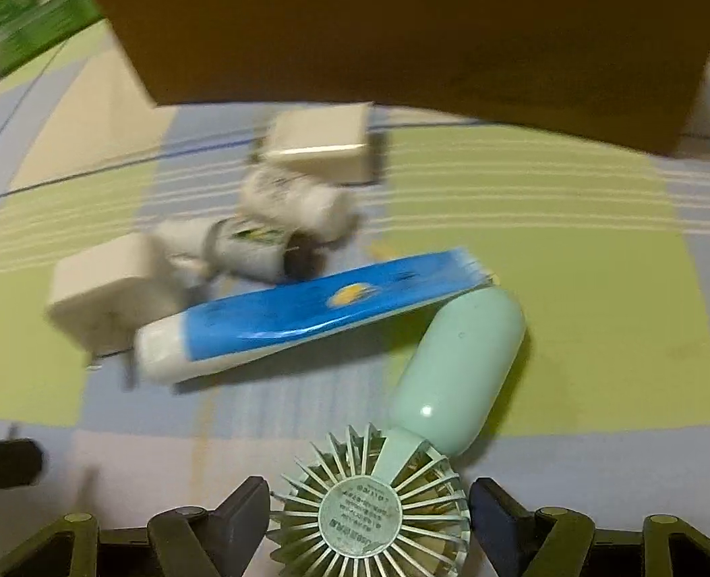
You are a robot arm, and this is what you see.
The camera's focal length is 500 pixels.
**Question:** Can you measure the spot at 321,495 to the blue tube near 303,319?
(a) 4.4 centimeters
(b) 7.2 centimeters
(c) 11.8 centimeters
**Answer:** b

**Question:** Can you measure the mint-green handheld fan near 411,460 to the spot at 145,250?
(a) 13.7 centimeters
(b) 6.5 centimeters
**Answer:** a

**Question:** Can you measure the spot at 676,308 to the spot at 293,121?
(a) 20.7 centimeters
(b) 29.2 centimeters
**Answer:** a

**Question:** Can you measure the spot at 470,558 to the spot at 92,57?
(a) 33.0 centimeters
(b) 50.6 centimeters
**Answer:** b

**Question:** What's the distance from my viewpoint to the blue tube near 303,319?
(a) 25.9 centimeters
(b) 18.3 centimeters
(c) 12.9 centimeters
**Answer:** b

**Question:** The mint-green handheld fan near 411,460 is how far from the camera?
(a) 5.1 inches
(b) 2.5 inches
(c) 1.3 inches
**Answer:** a

